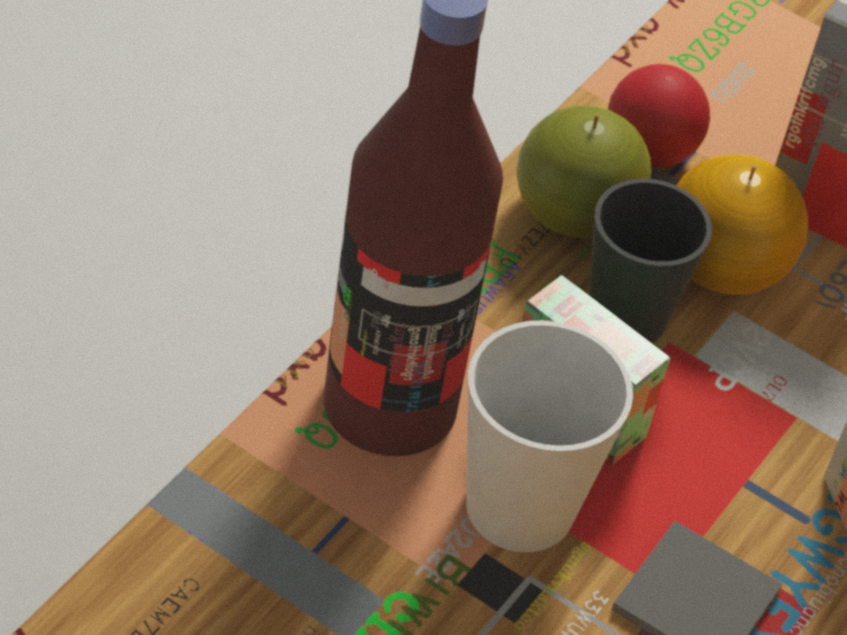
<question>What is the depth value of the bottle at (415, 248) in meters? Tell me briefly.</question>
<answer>It's roughly 1.07 metres from the lens.</answer>
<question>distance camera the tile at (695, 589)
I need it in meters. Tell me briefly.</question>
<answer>About 1.15 metres from the camera.</answer>
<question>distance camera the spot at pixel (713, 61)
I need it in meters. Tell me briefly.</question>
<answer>I'd say 1.44 metres.</answer>
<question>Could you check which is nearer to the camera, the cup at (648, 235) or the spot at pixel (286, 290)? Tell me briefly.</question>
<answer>The nearer one is the cup at (648, 235).</answer>
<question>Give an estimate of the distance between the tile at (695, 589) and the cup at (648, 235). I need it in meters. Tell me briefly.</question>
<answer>approx 0.22 metres</answer>
